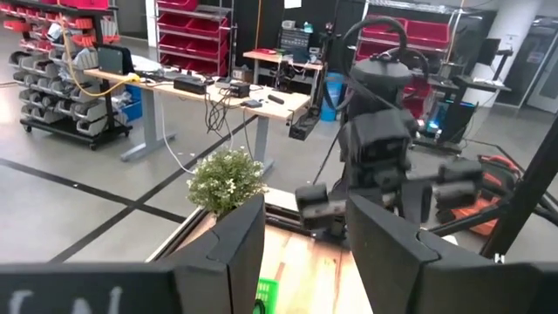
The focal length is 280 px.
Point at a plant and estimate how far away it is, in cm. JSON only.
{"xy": [225, 182], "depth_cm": 66.7}
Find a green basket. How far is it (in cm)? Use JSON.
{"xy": [268, 286], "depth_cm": 57.3}
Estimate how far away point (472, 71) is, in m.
3.783
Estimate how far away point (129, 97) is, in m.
3.541
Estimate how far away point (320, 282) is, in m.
0.657
